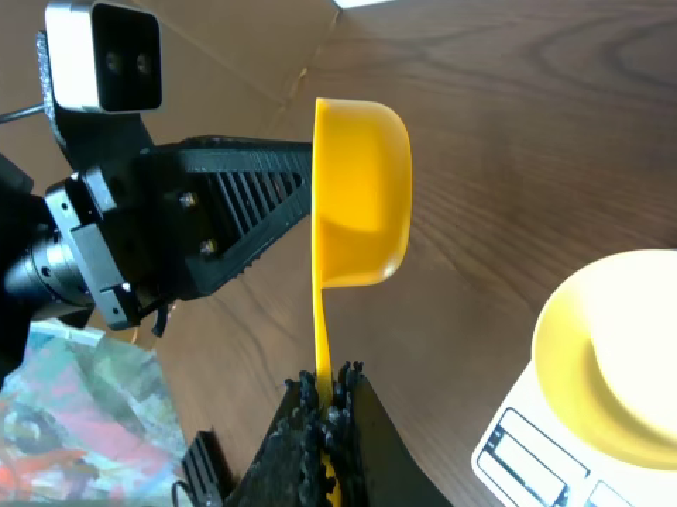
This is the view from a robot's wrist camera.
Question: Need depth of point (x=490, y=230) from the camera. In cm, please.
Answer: 45.6 cm

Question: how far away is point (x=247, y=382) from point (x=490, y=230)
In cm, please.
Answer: 40.2 cm

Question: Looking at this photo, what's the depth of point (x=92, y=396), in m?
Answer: 0.946 m

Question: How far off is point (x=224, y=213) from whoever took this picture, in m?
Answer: 0.191 m

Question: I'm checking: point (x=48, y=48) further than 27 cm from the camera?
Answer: no

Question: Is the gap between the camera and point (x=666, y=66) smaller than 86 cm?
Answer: yes

